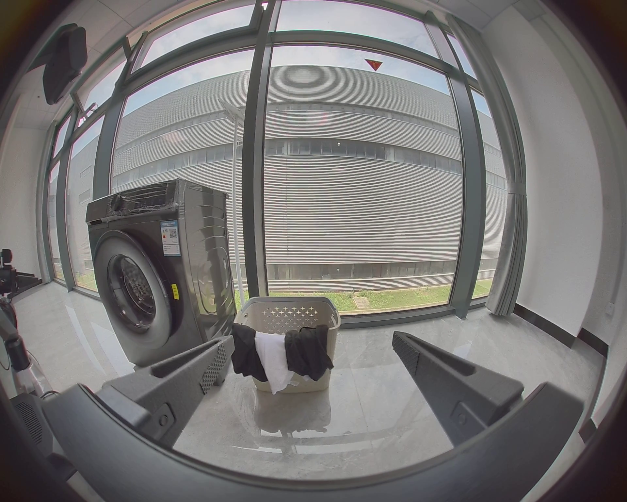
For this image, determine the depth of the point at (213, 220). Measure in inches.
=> 25.7 inches
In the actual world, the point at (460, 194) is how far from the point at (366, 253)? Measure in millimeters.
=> 879 millimeters
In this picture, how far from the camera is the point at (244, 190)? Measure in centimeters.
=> 78.3 centimeters
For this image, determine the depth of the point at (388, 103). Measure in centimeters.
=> 81.8 centimeters
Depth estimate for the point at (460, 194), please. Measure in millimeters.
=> 966 millimeters
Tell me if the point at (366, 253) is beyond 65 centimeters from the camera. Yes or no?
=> yes
